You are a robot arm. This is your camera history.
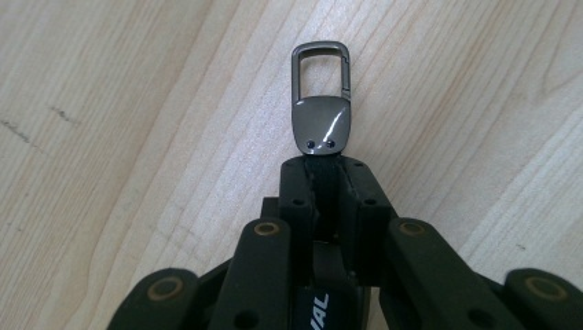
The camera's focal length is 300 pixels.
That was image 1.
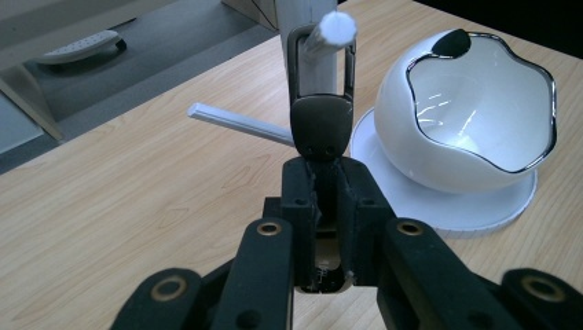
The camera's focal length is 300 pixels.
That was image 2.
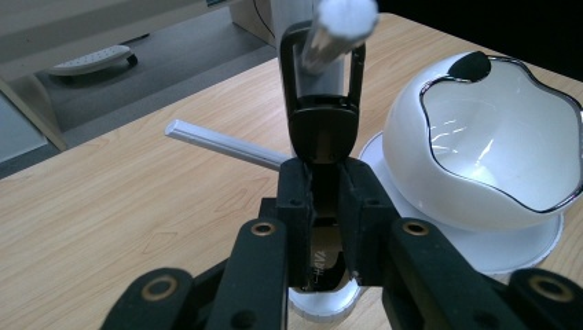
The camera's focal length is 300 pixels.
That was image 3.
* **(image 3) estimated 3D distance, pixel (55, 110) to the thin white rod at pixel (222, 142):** 69.8 in
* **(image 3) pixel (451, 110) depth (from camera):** 10.0 in
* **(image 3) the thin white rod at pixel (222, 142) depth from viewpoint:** 4.5 in
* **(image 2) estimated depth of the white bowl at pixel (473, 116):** 11.0 in
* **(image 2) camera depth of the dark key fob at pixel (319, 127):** 3.7 in
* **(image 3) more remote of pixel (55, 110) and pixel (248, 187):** Pixel (55, 110)
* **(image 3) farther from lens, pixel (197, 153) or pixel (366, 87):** Pixel (366, 87)
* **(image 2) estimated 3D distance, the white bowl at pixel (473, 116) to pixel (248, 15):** 69.7 in
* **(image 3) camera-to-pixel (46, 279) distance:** 9.6 in
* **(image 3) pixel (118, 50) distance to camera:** 61.5 in
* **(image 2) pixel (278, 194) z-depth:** 11.4 in
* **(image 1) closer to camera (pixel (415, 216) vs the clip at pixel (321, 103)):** The clip at pixel (321, 103)
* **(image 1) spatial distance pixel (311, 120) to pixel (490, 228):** 3.5 in
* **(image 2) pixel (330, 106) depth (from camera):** 3.6 in
